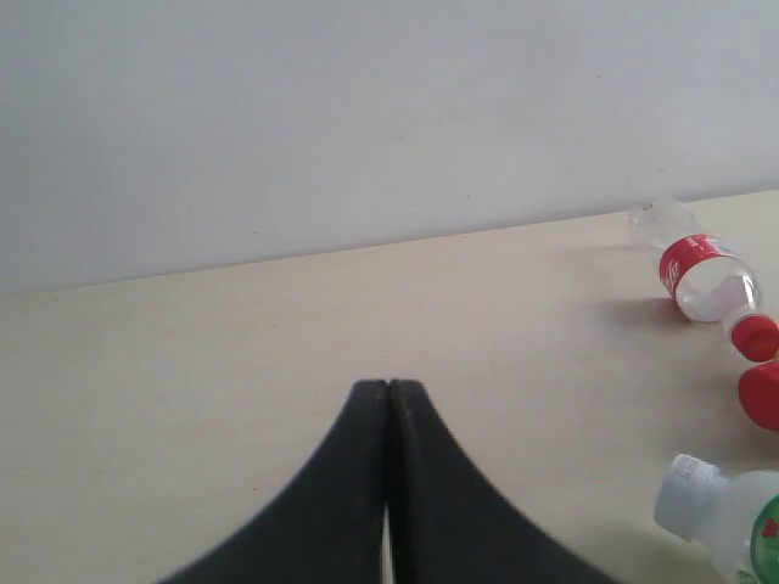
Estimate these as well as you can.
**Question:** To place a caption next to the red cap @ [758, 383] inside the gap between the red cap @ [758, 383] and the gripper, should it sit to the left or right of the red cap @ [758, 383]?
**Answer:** Left

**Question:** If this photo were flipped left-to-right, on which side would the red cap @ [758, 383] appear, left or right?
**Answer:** Left

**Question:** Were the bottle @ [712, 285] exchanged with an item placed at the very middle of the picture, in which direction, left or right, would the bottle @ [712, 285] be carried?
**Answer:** Left

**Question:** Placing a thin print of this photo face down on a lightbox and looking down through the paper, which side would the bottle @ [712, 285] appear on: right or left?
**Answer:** Left

